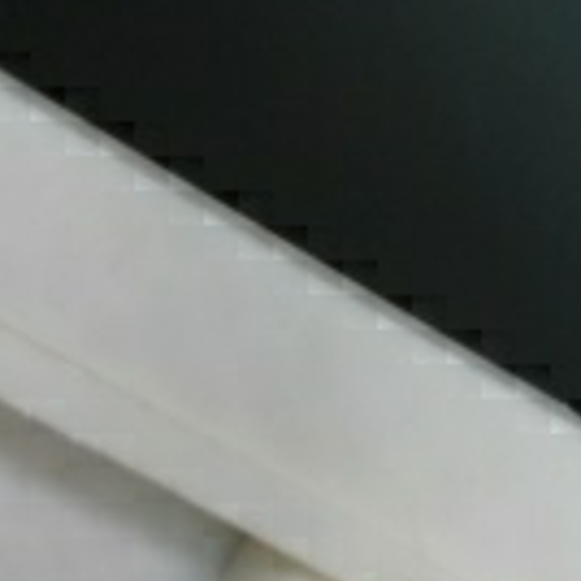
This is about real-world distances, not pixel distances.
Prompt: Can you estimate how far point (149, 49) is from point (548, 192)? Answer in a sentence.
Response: My estimate is 82 millimeters.

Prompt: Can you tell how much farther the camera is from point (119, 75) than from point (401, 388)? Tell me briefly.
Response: Roughly 22 millimeters.

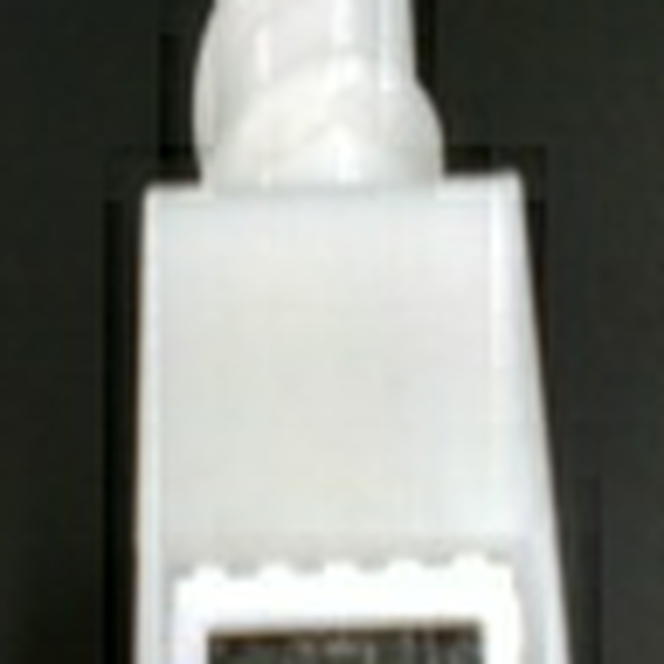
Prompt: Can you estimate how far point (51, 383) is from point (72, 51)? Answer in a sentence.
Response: My estimate is 28 millimeters.

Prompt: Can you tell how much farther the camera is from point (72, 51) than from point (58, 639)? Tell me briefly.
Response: Roughly 26 millimeters.

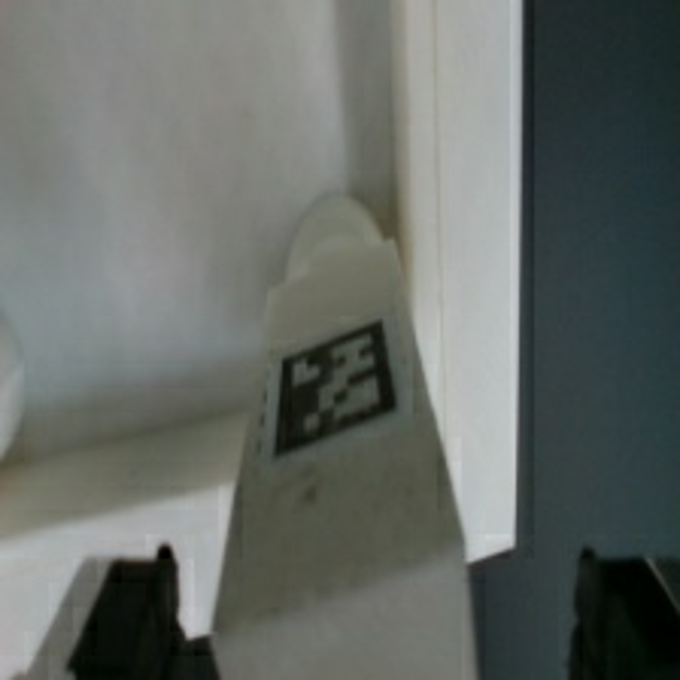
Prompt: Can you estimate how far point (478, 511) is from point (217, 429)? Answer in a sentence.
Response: My estimate is 82 millimeters.

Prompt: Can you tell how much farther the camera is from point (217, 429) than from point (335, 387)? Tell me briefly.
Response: Roughly 68 millimeters.

